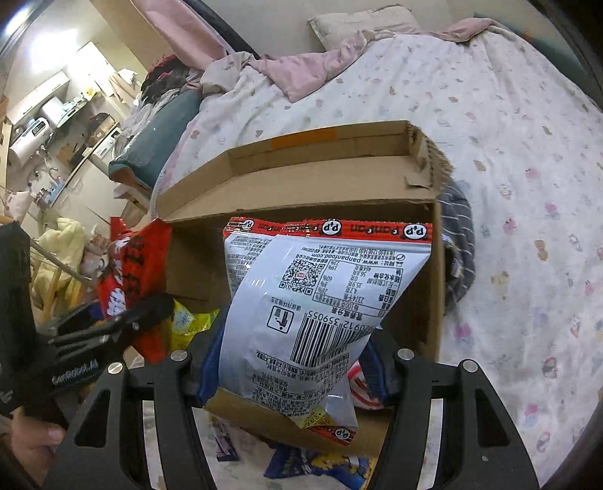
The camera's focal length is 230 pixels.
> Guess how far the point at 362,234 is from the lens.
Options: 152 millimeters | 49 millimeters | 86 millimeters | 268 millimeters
86 millimeters
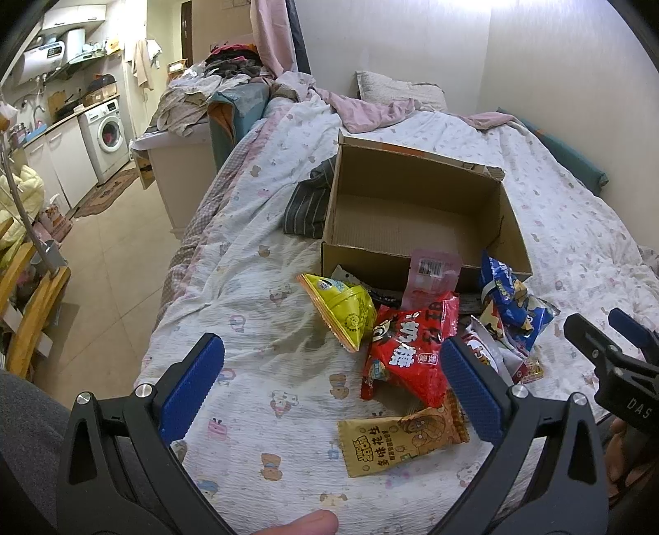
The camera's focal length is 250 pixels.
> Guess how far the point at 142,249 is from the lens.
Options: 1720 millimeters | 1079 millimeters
1079 millimeters
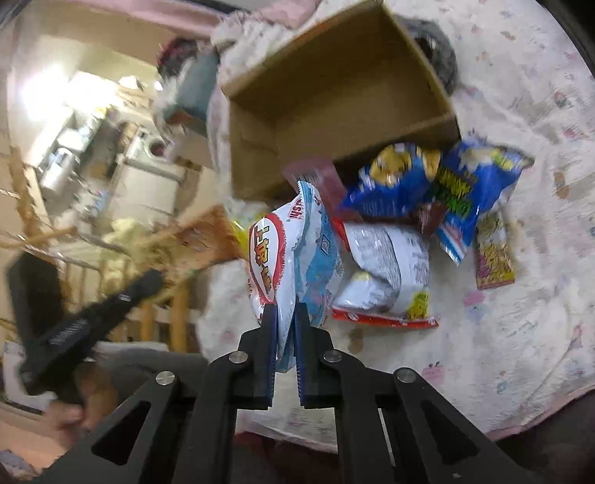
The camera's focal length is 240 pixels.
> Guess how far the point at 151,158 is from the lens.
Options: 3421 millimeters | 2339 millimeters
2339 millimeters
